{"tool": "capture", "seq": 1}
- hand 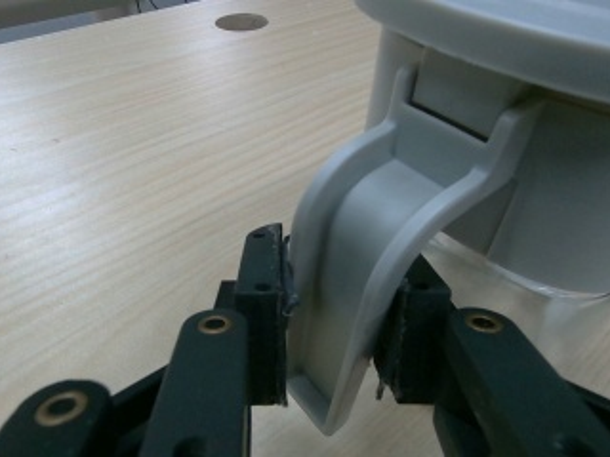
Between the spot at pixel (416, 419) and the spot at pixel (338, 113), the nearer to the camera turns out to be the spot at pixel (416, 419).
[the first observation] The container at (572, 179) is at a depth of 5.9 cm.
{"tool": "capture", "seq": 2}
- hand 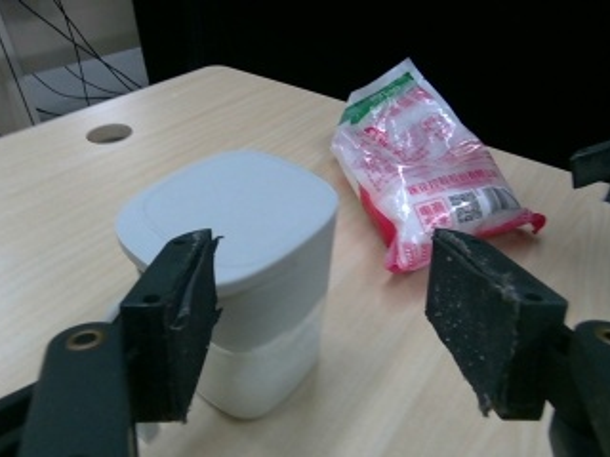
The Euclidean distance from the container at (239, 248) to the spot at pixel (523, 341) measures 10.2 cm.
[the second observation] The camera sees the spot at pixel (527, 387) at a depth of 7.5 cm.
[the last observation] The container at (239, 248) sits 15.2 cm from the camera.
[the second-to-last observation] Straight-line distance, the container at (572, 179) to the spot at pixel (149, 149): 21.3 cm.
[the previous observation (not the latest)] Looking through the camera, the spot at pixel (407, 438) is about 12.5 cm away.
